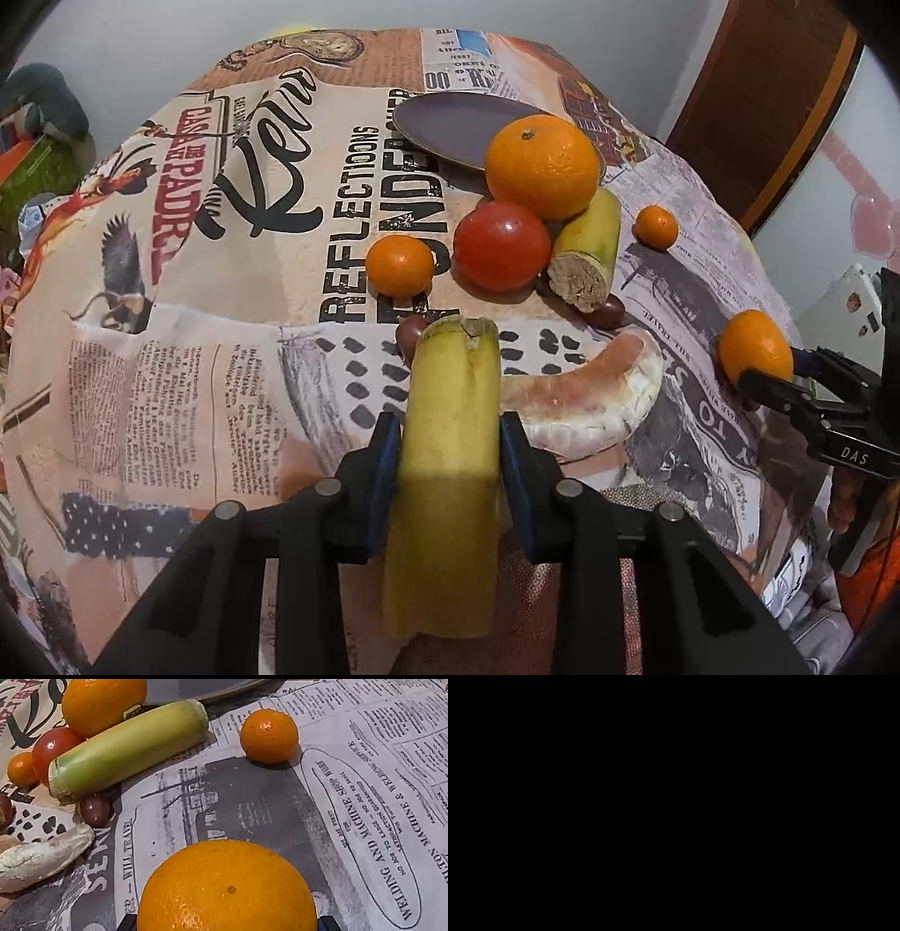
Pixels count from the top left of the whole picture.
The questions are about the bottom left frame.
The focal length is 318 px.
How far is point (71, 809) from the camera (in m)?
0.20
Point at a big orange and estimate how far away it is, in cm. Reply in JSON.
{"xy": [225, 924], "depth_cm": 9.0}
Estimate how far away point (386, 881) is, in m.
0.13
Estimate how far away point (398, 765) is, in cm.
17.3
